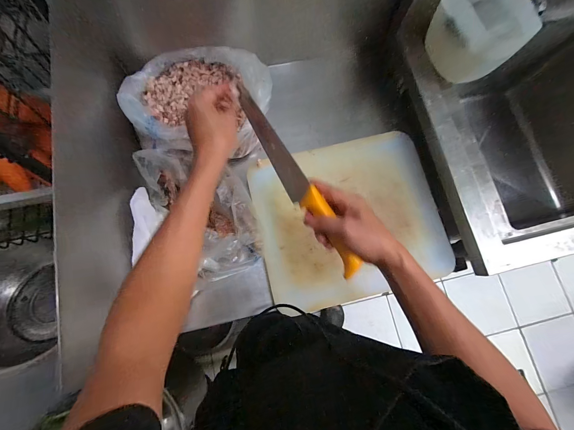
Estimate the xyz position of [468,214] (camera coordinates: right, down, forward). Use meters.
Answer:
(0.355, 0.000, 0.498)

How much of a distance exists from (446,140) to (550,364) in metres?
1.66

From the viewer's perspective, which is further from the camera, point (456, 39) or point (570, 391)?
point (570, 391)

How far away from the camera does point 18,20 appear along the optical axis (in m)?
0.35

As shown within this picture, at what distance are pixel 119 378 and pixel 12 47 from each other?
43.5cm

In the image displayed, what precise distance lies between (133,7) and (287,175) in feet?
1.96

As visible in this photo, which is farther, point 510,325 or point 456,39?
point 510,325

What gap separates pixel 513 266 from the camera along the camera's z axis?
0.47m

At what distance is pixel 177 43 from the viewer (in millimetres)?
680

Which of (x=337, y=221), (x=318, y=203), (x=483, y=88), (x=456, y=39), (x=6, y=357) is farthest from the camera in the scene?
(x=483, y=88)

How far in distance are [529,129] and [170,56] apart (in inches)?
41.62

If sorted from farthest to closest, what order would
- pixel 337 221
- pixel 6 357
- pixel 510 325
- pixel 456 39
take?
pixel 510 325
pixel 6 357
pixel 456 39
pixel 337 221

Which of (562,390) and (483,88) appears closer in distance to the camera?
(483,88)

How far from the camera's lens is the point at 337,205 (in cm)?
35.6

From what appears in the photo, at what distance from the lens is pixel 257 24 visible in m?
0.65

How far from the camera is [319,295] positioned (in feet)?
1.73

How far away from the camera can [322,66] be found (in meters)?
0.67

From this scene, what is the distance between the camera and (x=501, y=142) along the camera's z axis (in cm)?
88.8

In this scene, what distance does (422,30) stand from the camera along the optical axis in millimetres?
551

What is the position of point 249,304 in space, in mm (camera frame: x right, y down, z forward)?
(-77, 186, 528)

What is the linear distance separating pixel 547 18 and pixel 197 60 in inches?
35.91

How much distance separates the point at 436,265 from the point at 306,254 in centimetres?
27.3

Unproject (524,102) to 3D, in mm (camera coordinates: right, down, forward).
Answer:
(724, -344, 777)
